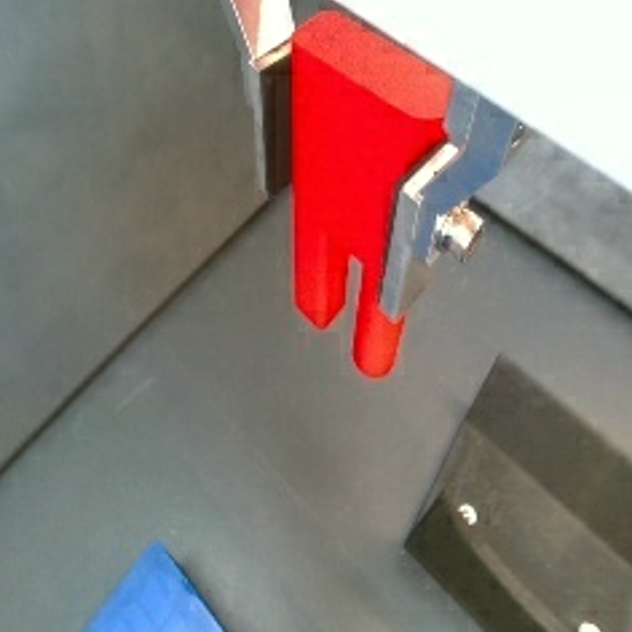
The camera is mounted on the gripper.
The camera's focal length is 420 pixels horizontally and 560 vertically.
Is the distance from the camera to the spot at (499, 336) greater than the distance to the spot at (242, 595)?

Yes.

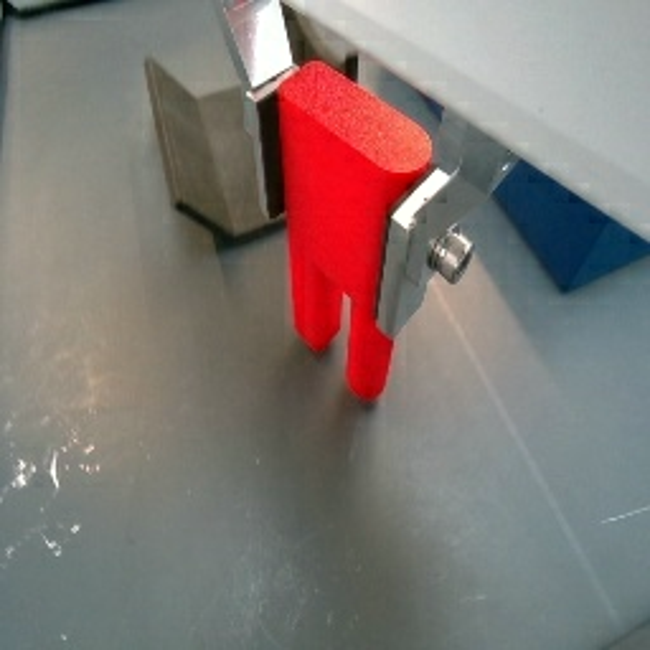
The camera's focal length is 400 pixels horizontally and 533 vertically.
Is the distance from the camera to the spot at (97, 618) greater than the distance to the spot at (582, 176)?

Yes.

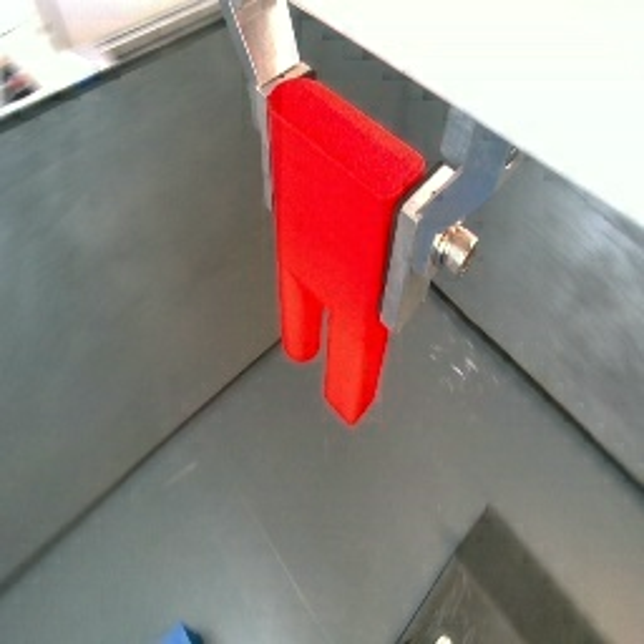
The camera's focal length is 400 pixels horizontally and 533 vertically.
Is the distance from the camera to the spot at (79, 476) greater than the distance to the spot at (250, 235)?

No.

